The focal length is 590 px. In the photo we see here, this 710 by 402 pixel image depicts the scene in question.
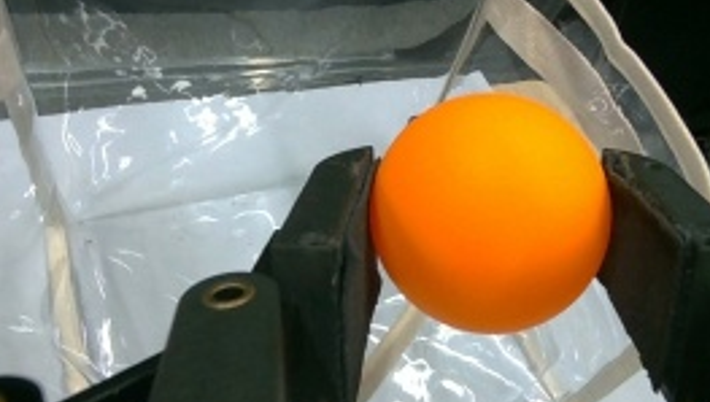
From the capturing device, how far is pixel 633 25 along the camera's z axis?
132.0cm

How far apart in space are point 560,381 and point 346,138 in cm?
22.4

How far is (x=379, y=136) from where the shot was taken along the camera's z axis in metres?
0.451

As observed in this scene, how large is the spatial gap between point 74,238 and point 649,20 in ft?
4.425

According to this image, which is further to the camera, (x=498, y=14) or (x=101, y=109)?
(x=101, y=109)

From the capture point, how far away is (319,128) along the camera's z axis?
442 millimetres

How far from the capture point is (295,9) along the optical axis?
0.310m

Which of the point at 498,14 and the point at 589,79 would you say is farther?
the point at 498,14

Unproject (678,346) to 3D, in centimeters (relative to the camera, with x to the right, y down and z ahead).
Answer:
(4.0, 1.8, 6.9)

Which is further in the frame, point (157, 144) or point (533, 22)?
point (157, 144)

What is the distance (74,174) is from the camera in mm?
377

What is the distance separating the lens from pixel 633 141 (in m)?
0.247

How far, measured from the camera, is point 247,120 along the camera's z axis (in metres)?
0.430

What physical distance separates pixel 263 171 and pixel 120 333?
0.132 meters

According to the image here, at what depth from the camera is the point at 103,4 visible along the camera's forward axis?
26.2 cm

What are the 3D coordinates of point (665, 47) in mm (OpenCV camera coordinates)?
(758, -375, 1322)

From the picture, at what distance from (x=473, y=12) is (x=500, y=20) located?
0.028 metres

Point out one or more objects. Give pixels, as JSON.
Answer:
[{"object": "ball", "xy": [489, 211]}]
